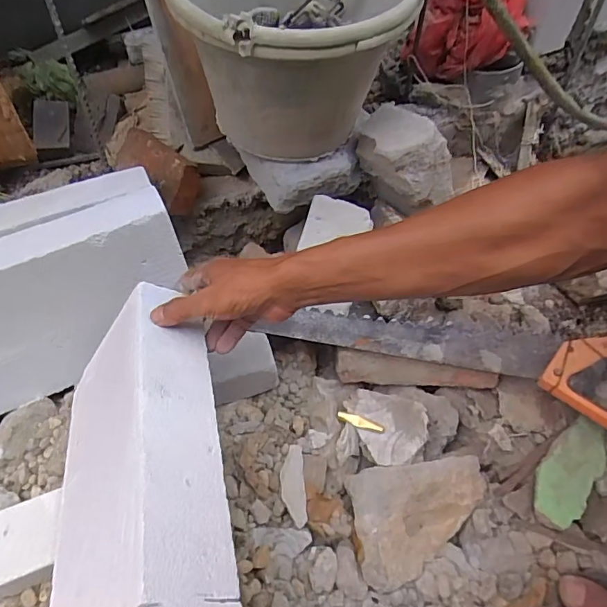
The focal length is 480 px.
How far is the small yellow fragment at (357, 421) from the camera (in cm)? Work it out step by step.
Edges: (337, 413), (383, 432)
True span ≈ 6.2 cm
Apparent span = √((383 - 337)² + (432 - 413)²) = 50 px
Depth = focal length × true span / apparent span = 480 × 6.2 / 50 = 59.5 cm
